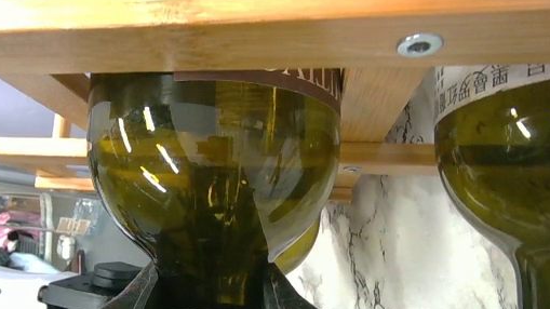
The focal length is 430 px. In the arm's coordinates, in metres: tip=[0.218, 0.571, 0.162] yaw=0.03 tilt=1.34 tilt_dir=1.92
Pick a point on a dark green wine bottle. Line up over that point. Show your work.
Dark green wine bottle: at (507, 129)
Going straight down, the gripper lands at: (436, 292)
Gap right in the picture ≈ 0.088 m
Gap up in the picture ≈ 0.024 m
Picture right, in the arm's axes = (cos(yaw), sin(yaw)) = (cos(0.03), sin(0.03)) = (1.000, 0.030)
Picture up, in the arm's axes = (-sin(yaw), cos(yaw)) = (-0.030, 1.000)
Move = gap right * picture right + gap up * picture up = 0.088 * (1.000, 0.030) + 0.024 * (-0.030, 1.000) = (0.087, 0.027) m
New position = tip + move = (0.218, 0.571) + (0.087, 0.027) = (0.305, 0.598) m
Distance to move = sqrt(0.087^2 + 0.027^2) = 0.091 m
Already lined up (within 0.02 m)? 0.091 >= 0.02, so no
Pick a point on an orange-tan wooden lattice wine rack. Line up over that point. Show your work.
Orange-tan wooden lattice wine rack: at (507, 10)
Going straight down, the gripper lands at: (436, 292)
Gap right in the picture ≈ 0.107 m
Gap up in the picture ≈ 0.021 m
Picture right, in the arm's axes = (cos(yaw), sin(yaw)) = (cos(0.03), sin(0.03)) = (1.000, 0.030)
Picture up, in the arm's axes = (-sin(yaw), cos(yaw)) = (-0.030, 1.000)
Move = gap right * picture right + gap up * picture up = 0.107 * (1.000, 0.030) + 0.021 * (-0.030, 1.000) = (0.106, 0.024) m
New position = tip + move = (0.218, 0.571) + (0.106, 0.024) = (0.324, 0.595) m
Distance to move = sqrt(0.106^2 + 0.024^2) = 0.109 m
Already lined up (within 0.02 m)? 0.109 >= 0.02, so no
